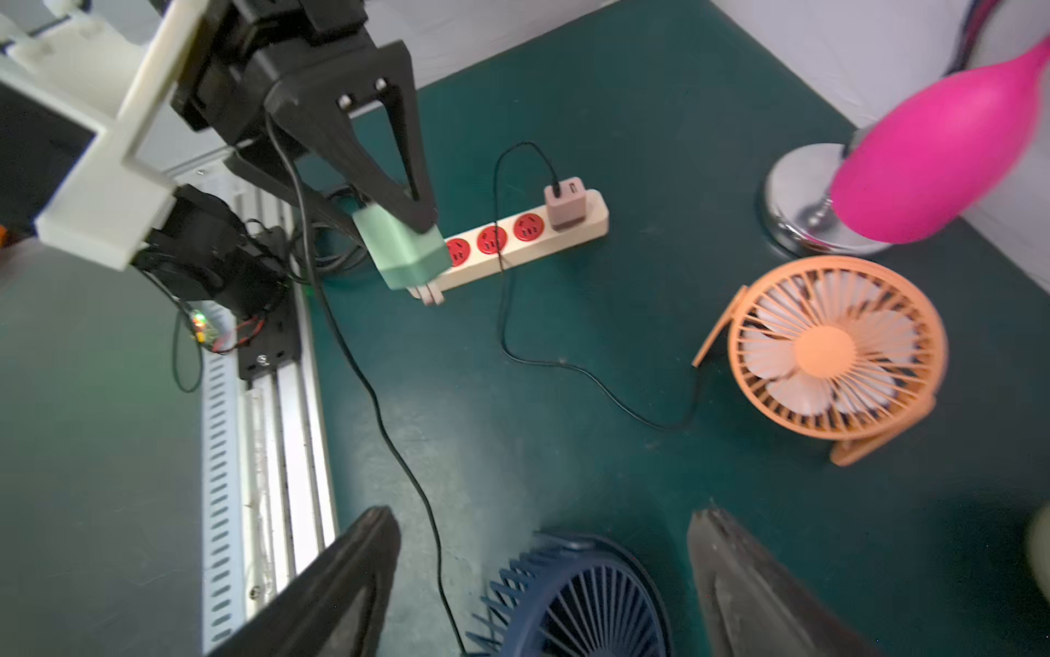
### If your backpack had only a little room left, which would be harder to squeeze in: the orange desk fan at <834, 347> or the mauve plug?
the orange desk fan

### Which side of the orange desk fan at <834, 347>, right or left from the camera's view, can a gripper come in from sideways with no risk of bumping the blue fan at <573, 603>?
right

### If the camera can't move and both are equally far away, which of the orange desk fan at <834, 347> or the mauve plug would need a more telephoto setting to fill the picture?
the mauve plug

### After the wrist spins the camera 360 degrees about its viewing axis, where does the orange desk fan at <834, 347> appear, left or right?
right

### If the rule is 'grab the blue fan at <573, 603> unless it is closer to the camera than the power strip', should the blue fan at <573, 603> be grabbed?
no

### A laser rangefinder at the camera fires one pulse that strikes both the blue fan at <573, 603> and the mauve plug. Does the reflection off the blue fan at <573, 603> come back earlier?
yes

